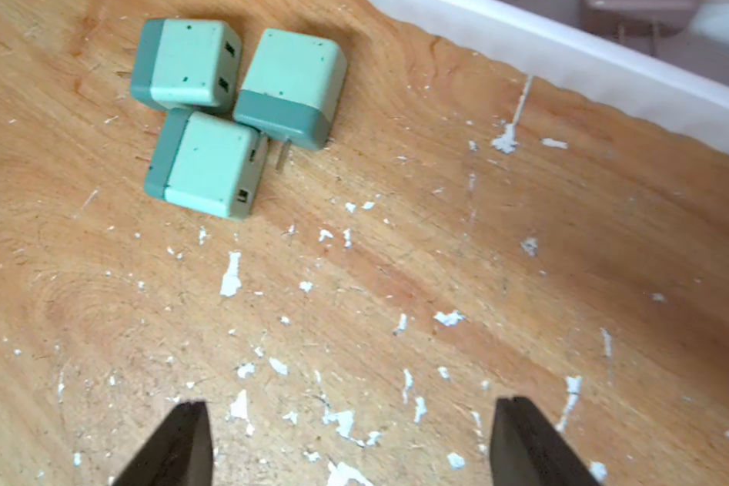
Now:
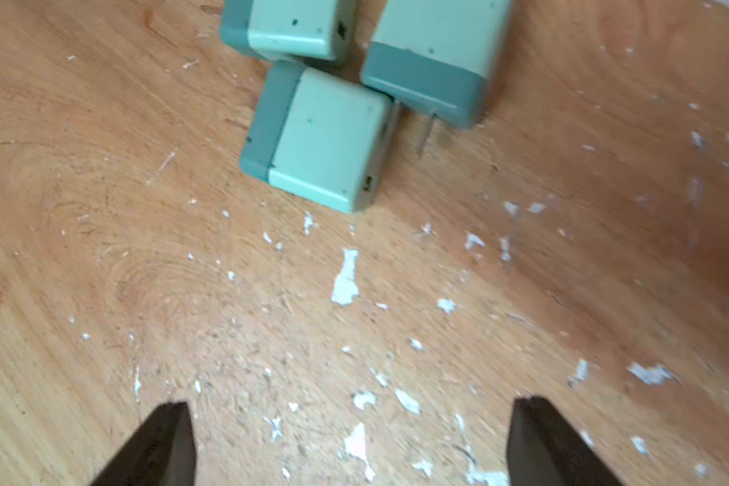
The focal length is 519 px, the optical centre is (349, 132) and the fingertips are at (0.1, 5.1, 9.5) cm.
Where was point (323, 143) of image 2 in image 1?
[206, 165]
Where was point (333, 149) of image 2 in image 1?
[213, 169]
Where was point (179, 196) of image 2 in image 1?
[100, 224]
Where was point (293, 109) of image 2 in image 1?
[183, 142]
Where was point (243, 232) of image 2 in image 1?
[151, 248]
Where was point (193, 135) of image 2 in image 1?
[112, 175]
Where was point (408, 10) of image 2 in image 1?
[266, 66]
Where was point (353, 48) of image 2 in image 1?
[233, 96]
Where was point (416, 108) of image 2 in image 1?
[275, 136]
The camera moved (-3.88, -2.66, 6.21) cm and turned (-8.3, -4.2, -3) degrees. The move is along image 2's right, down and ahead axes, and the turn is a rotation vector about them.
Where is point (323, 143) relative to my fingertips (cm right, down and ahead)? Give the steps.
In image 1: (206, 165)
Lens distortion: small
Without the rotation = (206, 165) rotated by (8.3, 4.2, 3) degrees = (246, 83)
Shift in x = 246 - 323 = -77 px
Pixels from centre = 246 - 349 = -103 px
Depth = (focal length * move right - pixels from centre * move ahead) / shift = (519 * (-3.88) - (-103) * 6.21) / (-77) = (-2013.72 - (-639.63)) / (-77) = -1374.09 / (-77) = 17.8 cm
Right of the camera = (x - centre x) * depth / focal length = (323 - 349) * 17.8 / 519 = -0.9 cm
Down from the camera = (y - centre y) * depth / focal length = (143 - 132) * 17.8 / 519 = 0.4 cm
From the fingertips = (right, down, depth) - fingertips = (-0.9, 0.4, 17.8) - (0.1, 5.1, 9.5) = (-1.0, -4.7, 8.3) cm
Would the fingertips close on that exact spot? no
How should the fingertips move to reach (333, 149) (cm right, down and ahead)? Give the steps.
In image 1: (213, 169)
Lens distortion: small
Without the rotation = (213, 169) rotated by (8.3, 4.2, 3) degrees = (253, 88)
Shift in x = 253 - 333 = -80 px
Pixels from centre = 253 - 349 = -96 px
Depth = (focal length * move right - pixels from centre * move ahead) / shift = (519 * (-3.88) - (-96) * 6.21) / (-80) = (-2013.72 - (-596.16)) / (-80) = -1417.56 / (-80) = 17.7 cm
Right of the camera = (x - centre x) * depth / focal length = (333 - 349) * 17.7 / 519 = -0.5 cm
Down from the camera = (y - centre y) * depth / focal length = (149 - 132) * 17.7 / 519 = 0.6 cm
From the fingertips = (right, down, depth) - fingertips = (-0.5, 0.6, 17.7) - (0.1, 5.1, 9.5) = (-0.6, -4.5, 8.2) cm
Would the fingertips close on that exact spot? no
